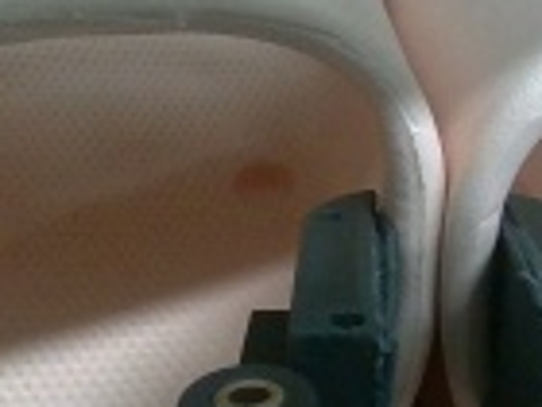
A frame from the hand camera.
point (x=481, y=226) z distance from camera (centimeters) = 10
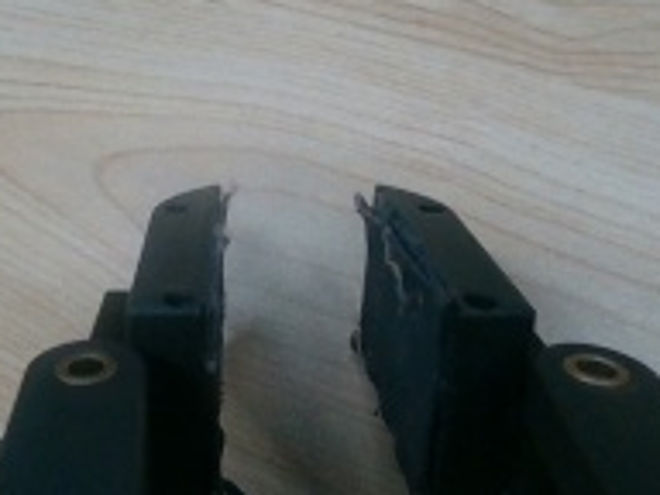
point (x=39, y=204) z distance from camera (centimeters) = 13
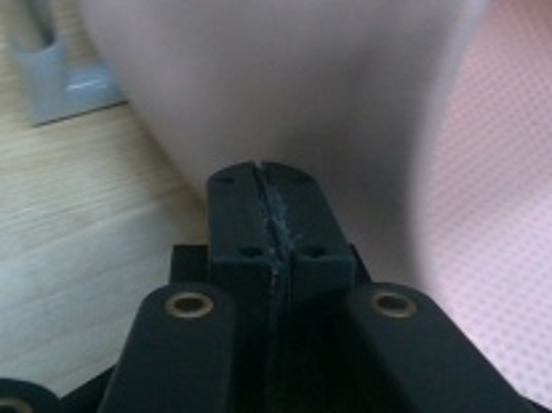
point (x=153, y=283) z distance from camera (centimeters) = 13
